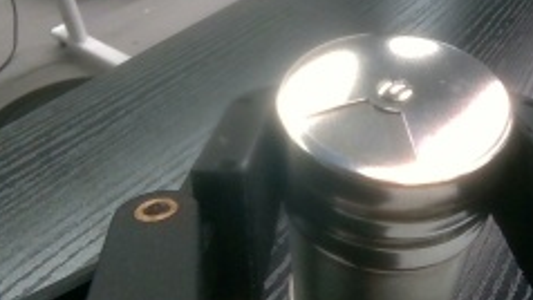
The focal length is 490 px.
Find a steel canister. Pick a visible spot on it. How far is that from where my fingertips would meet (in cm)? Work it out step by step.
Where the fingertips would meet: pixel (376, 143), depth ≈ 11.4 cm
Steel canister: pixel (395, 110), depth ≈ 7.7 cm
Ahead = object depth - fingertip depth = 7.7 - 11.4 = -3.7 cm
Right of the fingertips ≈ 0.0 cm
Down from the fingertips ≈ -0.7 cm
Distance = √(ahead² + right² + down²) = √((-3.7)² + 0.0² + (-0.7)²) = 3.8 cm
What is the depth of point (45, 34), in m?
1.820
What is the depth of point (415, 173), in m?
0.068
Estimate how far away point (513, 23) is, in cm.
25.7
